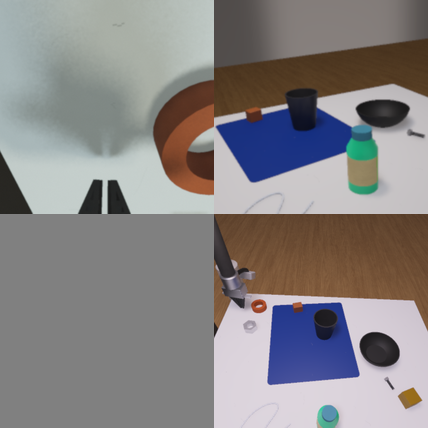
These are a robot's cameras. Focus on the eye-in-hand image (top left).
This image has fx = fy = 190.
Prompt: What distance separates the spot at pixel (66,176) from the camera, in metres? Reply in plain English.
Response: The distance from the camera to the spot at pixel (66,176) is 0.116 m.

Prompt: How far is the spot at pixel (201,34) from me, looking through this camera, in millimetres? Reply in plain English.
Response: Along the camera's viewing axis, the spot at pixel (201,34) is 77 mm out.

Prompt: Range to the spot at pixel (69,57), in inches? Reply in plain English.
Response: The spot at pixel (69,57) is at a depth of 3.2 in.

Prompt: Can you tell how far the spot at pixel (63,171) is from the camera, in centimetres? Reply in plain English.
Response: Along the camera's viewing axis, the spot at pixel (63,171) is 11.4 cm out.

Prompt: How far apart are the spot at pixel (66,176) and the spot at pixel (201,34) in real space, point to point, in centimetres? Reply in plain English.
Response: The distance from the spot at pixel (66,176) to the spot at pixel (201,34) is 10.3 cm.

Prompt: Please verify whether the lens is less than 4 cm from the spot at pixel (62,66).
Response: Nope.

